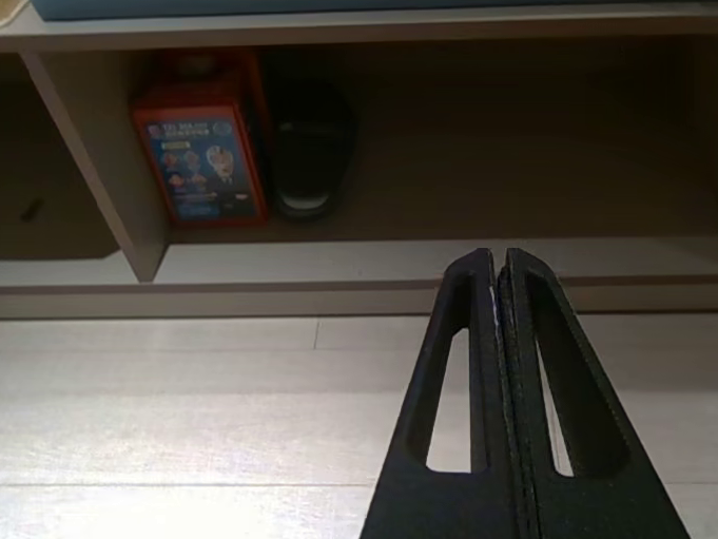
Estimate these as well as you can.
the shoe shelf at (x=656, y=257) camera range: 869 millimeters
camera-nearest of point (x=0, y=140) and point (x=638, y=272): point (x=638, y=272)
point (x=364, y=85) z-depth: 1197 millimeters
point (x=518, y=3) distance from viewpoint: 643 millimeters
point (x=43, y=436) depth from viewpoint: 893 millimeters
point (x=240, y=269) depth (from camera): 944 millimeters
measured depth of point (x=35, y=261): 1002 millimeters
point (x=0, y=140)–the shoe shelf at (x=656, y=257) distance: 1042 millimeters
